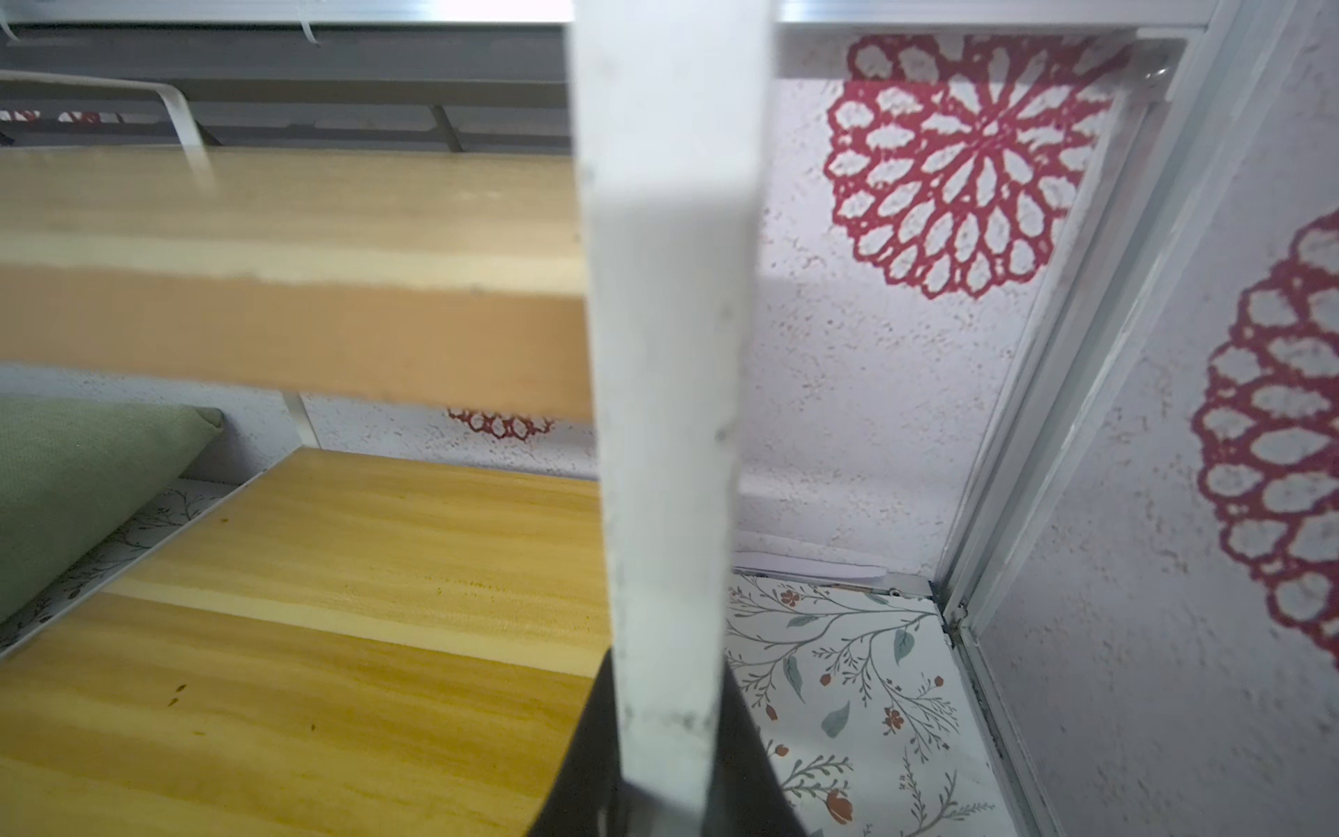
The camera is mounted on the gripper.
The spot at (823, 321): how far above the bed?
0.215 metres
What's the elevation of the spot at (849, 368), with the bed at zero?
0.178 metres
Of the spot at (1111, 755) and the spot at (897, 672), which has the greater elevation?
the spot at (1111, 755)
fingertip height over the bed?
0.257 metres
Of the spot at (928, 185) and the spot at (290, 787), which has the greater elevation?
the spot at (928, 185)
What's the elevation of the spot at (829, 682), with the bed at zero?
0.000 metres
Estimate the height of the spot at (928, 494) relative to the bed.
0.067 metres
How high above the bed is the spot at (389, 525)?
0.155 metres
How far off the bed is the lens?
0.349 metres
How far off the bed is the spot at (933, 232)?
0.282 metres
